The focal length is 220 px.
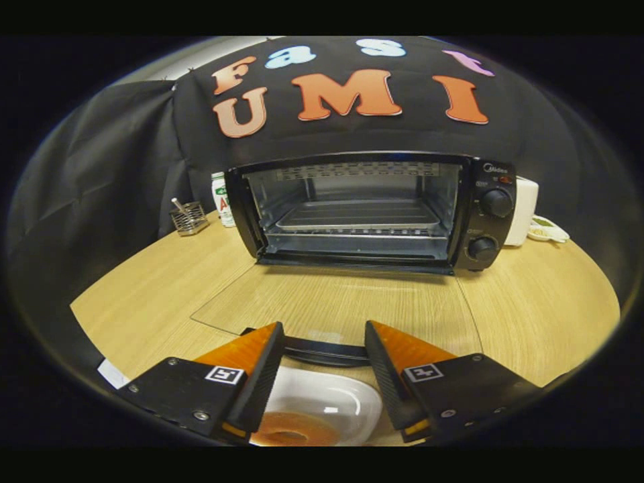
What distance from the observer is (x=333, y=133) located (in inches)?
27.01

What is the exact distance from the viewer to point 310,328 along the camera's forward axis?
22.0cm

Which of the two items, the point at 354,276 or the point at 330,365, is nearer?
the point at 330,365

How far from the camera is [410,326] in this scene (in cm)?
20.1

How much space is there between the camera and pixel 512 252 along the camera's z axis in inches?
11.66

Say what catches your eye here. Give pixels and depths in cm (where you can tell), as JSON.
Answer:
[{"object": "brown ring-shaped pastry", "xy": [292, 429]}, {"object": "black toaster oven", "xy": [372, 208], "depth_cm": 38.3}, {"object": "small wire basket", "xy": [189, 218]}, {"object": "white plate", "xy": [332, 399]}, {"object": "white bottle", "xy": [220, 198], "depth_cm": 55.4}, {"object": "white appliance", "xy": [523, 208]}]

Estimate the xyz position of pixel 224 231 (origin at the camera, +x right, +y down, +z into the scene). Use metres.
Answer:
(-0.282, -0.037, 0.592)

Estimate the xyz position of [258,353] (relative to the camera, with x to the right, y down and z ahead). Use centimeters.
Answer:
(-3.4, 6.8, 9.8)

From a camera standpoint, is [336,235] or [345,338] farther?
[336,235]

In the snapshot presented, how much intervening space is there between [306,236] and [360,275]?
0.329ft

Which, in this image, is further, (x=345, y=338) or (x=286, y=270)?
(x=286, y=270)

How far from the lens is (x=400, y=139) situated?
63.0 centimetres

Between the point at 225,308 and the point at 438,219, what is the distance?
1.070 feet

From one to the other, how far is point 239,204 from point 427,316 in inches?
11.64

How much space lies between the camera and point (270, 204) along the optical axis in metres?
0.340

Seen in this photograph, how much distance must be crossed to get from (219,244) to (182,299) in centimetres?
22.9

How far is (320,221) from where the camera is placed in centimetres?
33.3

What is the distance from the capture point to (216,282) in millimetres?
325
